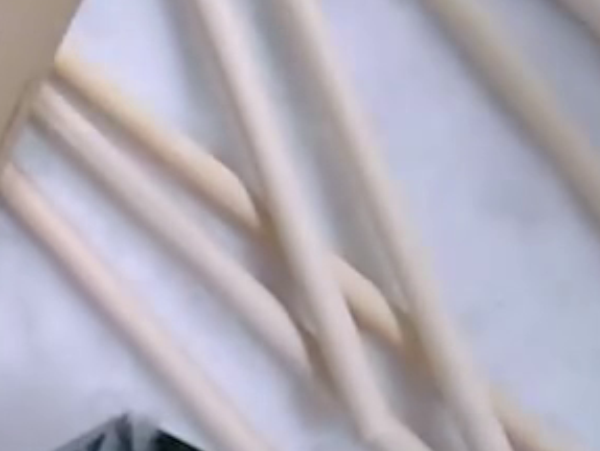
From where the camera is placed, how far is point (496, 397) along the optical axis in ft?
0.45

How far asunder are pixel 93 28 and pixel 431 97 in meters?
0.05

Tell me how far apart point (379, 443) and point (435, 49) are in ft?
0.19

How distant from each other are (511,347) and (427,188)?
25mm

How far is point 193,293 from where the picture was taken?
5.38 inches

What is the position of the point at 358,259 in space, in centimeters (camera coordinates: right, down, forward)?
(0.8, 0.5, 13.7)

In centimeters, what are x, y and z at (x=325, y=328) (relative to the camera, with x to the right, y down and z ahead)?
(0.3, 1.4, 13.3)

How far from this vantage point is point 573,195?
0.14 m

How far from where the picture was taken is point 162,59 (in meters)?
0.14

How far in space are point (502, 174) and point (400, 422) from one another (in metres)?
0.04

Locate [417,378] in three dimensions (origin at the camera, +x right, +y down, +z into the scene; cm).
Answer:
(1.6, 2.1, 13.4)

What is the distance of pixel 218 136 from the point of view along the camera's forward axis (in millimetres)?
138

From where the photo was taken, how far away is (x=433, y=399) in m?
0.13

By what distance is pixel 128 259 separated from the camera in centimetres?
13.7

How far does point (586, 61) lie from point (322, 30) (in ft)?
0.12

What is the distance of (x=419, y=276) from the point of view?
135 millimetres

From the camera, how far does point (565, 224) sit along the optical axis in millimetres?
140

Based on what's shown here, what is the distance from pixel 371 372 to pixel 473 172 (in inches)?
1.27
